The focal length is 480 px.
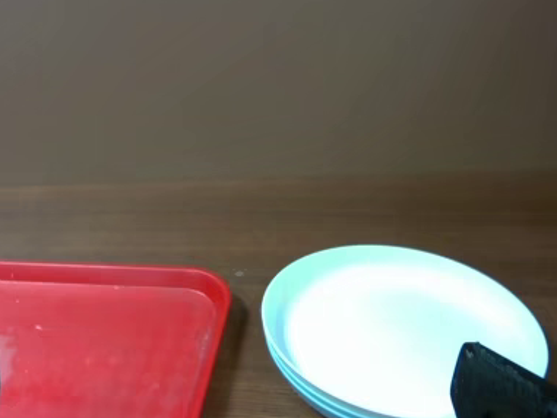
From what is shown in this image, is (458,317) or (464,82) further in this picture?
(464,82)

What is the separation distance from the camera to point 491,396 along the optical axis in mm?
87

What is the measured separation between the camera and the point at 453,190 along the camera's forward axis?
0.57 m

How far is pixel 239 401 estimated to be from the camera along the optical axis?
31.4cm

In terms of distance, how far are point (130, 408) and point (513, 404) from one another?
283mm

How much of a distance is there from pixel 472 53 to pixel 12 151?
60.1 centimetres

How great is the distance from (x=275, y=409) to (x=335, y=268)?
139 mm

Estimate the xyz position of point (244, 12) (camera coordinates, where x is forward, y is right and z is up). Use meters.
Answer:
(0.528, -0.039, 0.223)

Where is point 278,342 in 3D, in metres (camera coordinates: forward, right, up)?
(0.336, -0.001, -0.093)

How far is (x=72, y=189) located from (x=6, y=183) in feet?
0.37

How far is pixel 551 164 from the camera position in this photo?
0.60 meters

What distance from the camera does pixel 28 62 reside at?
566mm

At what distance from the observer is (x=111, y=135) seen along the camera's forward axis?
0.61 m

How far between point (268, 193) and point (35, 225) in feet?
0.93

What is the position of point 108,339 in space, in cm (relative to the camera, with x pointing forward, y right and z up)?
(36.6, -13.4, -10.4)

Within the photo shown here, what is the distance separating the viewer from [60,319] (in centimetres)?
38.8

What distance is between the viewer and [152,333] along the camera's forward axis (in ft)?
1.22

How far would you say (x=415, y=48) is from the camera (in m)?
0.54

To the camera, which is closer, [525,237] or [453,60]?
[525,237]

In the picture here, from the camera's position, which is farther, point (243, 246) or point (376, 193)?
point (376, 193)

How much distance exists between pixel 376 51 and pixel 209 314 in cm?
34.8

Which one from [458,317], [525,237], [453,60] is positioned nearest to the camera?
[458,317]

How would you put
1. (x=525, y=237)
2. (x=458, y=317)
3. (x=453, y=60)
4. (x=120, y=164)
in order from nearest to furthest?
(x=458, y=317)
(x=525, y=237)
(x=453, y=60)
(x=120, y=164)
